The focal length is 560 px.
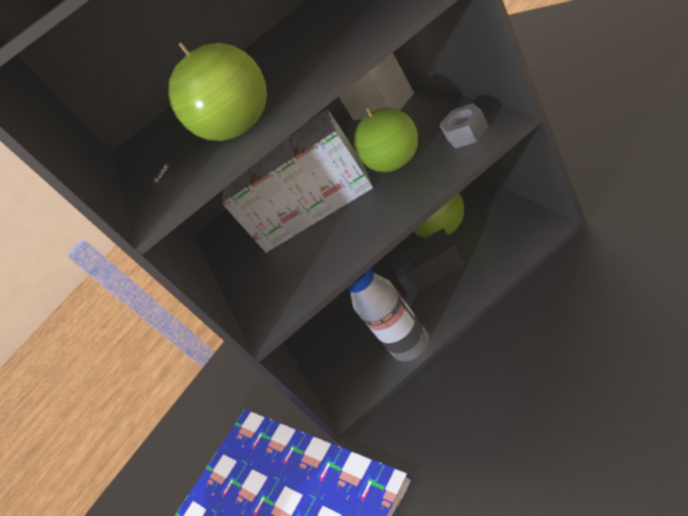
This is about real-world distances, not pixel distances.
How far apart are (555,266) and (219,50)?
38.6cm

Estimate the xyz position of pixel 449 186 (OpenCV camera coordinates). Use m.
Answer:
(0.098, -0.065, 0.507)

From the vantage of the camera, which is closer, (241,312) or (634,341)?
(634,341)

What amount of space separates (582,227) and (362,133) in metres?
0.258

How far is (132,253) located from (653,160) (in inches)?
21.31

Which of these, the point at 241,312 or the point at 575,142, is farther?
the point at 575,142

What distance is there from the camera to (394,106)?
661 mm

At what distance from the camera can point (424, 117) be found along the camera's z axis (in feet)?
2.049

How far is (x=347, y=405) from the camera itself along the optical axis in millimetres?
588

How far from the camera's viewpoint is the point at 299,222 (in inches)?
23.14

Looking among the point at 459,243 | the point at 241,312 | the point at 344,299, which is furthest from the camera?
the point at 344,299

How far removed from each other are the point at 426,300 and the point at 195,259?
0.259m

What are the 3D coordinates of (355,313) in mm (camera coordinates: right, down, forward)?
(15, 69, 683)

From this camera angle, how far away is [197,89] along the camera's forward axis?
0.411 m

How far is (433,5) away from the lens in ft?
1.413

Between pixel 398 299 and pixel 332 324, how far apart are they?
0.537 ft

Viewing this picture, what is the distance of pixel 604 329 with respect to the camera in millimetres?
494

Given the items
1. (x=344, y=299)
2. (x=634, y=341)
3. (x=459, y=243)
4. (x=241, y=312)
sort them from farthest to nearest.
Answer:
(x=344, y=299), (x=459, y=243), (x=241, y=312), (x=634, y=341)

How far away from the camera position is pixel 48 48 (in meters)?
0.592

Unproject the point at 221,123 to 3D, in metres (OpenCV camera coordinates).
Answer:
(-0.092, -0.102, 0.425)

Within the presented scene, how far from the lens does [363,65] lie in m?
0.421

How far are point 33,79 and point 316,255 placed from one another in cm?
32.8
